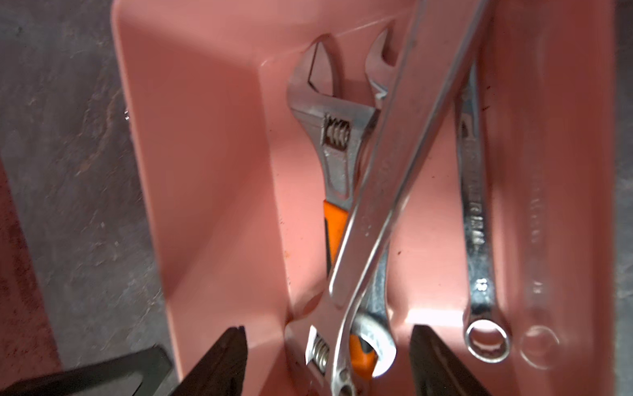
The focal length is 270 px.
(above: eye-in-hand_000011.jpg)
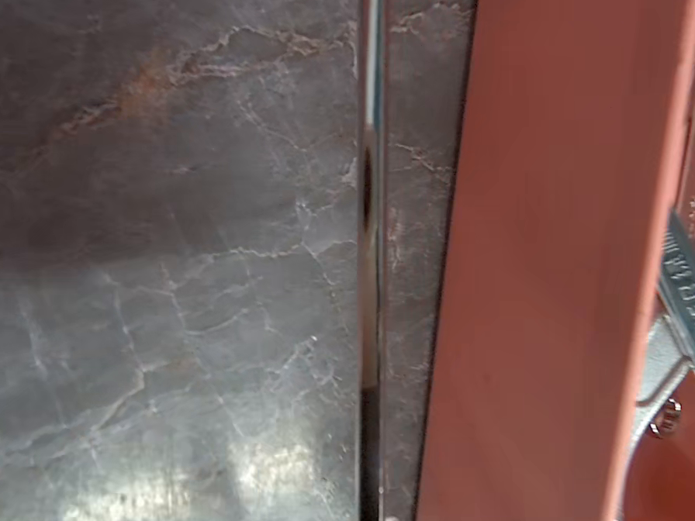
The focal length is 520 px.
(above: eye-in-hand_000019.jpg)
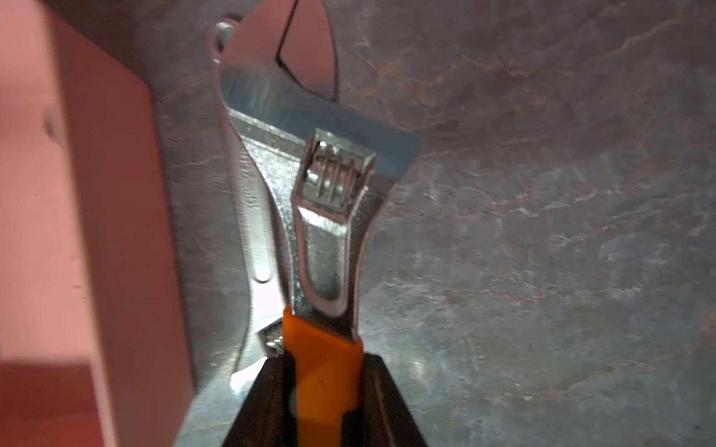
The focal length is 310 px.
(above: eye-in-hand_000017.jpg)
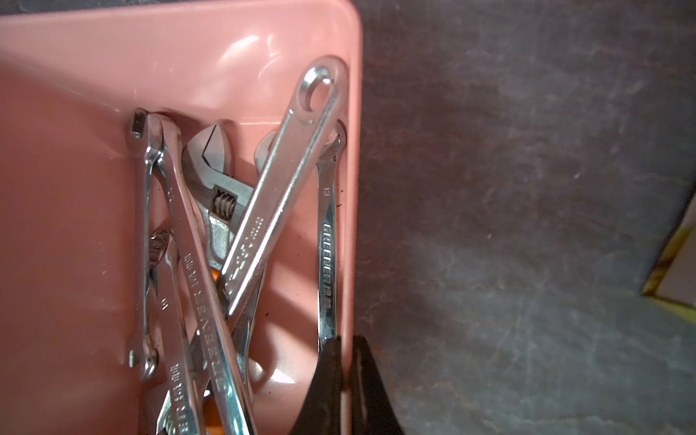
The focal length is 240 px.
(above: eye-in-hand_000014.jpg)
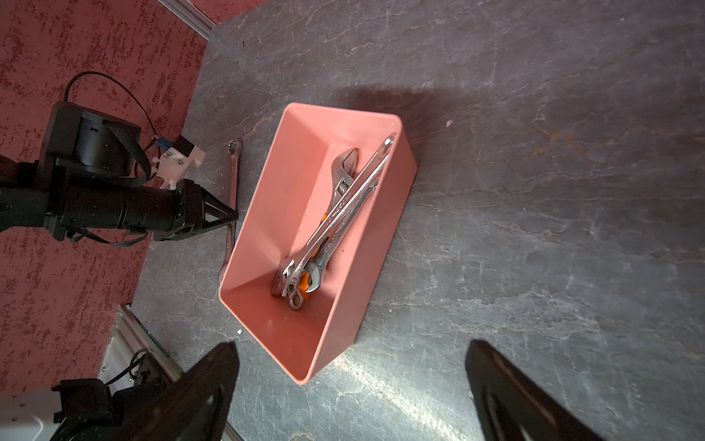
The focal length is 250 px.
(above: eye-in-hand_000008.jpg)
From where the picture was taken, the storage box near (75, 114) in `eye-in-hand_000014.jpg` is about 13.2 cm away.
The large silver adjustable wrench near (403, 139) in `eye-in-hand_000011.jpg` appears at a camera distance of 9.9 cm.
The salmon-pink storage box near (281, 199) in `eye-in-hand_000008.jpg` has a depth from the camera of 32.6 cm.
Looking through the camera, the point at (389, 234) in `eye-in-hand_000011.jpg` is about 11.7 cm away.
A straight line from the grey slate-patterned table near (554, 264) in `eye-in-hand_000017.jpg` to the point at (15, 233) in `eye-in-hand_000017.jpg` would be 37.5 cm long.
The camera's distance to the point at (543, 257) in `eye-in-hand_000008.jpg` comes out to 20.9 cm.
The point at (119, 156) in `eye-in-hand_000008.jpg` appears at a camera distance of 28.0 cm.
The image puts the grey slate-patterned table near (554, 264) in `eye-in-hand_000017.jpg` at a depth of 22.4 cm.
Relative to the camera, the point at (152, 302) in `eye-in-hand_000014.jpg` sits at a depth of 15.6 cm.
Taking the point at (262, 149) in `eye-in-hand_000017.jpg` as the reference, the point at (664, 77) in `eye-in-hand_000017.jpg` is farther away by 14.2 cm.
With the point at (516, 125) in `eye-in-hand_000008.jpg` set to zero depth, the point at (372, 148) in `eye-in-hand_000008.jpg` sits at 6.2 cm.
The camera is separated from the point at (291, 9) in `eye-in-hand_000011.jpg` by 13.4 cm.
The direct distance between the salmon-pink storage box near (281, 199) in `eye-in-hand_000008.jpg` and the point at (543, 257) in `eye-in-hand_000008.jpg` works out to 28.4 cm.
